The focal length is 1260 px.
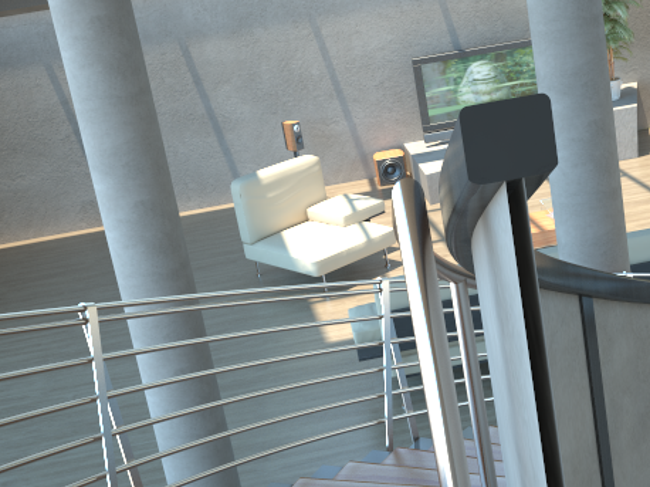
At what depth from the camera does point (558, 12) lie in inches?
244

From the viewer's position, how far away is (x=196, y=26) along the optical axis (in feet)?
47.8

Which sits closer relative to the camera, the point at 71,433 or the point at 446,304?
the point at 446,304

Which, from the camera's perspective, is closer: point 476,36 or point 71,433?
point 71,433

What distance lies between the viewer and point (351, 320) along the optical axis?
16.8 feet

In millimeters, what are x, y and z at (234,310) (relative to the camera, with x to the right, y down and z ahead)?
(-811, 609, 11667)

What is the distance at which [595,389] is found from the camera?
3.79 m

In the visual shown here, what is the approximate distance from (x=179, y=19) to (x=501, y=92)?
3772mm

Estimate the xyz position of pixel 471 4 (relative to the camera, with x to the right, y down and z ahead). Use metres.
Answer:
(1.72, -2.79, 14.64)

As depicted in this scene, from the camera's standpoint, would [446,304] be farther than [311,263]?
No

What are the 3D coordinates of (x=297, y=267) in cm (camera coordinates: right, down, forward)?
(-24, 22, 1164)

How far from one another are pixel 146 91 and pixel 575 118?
7.07 feet

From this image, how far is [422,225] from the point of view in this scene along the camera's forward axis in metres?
1.58

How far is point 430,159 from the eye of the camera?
14.2 metres

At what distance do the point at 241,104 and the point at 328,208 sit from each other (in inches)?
122

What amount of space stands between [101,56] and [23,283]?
7.86m

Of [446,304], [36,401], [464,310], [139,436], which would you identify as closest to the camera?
[464,310]

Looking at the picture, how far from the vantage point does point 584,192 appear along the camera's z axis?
6.49 meters

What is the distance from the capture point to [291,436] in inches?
354

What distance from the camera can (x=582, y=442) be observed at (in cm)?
366

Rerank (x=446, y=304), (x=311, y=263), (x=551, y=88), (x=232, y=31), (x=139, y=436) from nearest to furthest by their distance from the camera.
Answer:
(x=551, y=88), (x=446, y=304), (x=139, y=436), (x=311, y=263), (x=232, y=31)

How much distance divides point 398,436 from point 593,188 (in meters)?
2.86

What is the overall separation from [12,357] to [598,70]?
6949 millimetres
